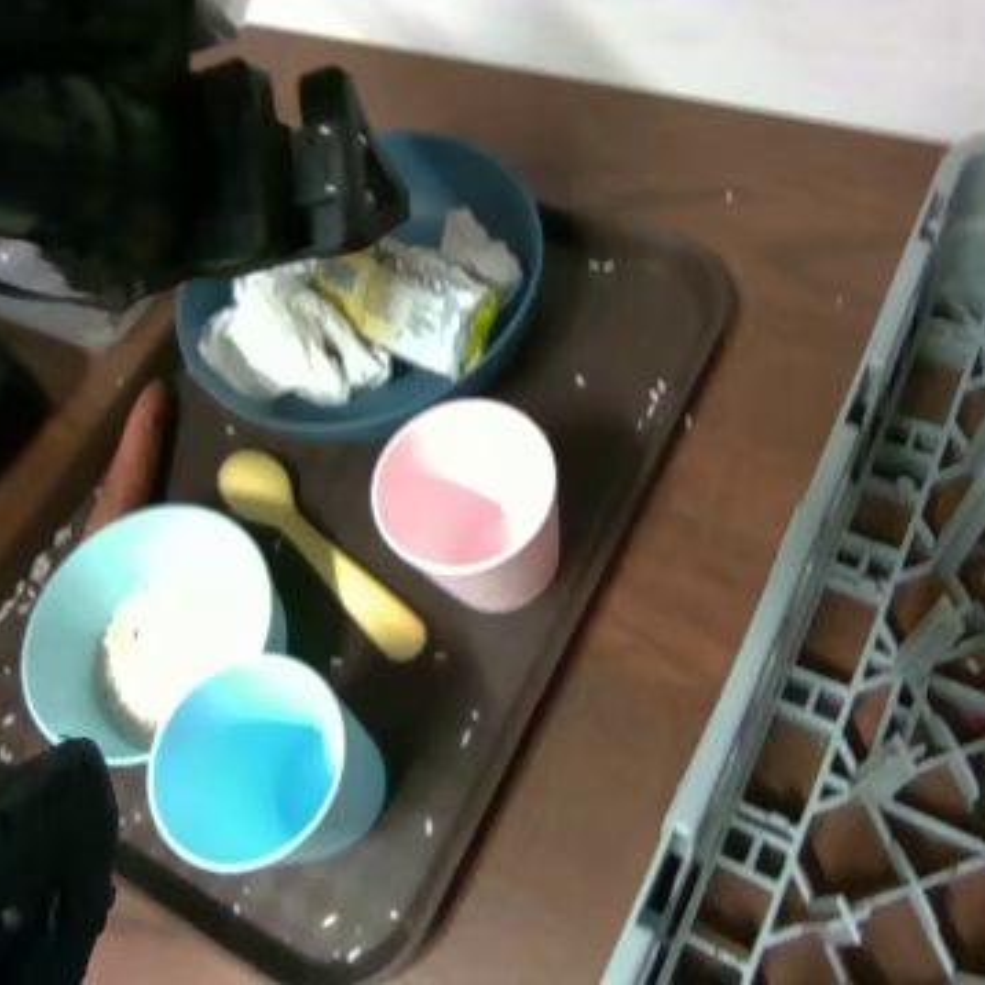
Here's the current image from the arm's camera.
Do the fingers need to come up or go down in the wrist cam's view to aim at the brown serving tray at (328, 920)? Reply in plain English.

In my own camera frame, to point at the brown serving tray I have to go down.

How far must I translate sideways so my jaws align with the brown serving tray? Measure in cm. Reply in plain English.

In the left-right direction, the brown serving tray is displaced from the claw by 8.9 cm left.

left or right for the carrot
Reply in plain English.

Relative to my fingers, the carrot is on my left.

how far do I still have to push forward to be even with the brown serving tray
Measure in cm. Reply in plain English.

Projected onto the approach axis, the distance from the fingertips to the brown serving tray comes to 19.3 cm.

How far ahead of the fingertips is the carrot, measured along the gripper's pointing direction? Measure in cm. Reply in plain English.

Ignoring sideways offset, the carrot is ahead of the fingertips along the gripper's pointing direction by 35.4 cm.

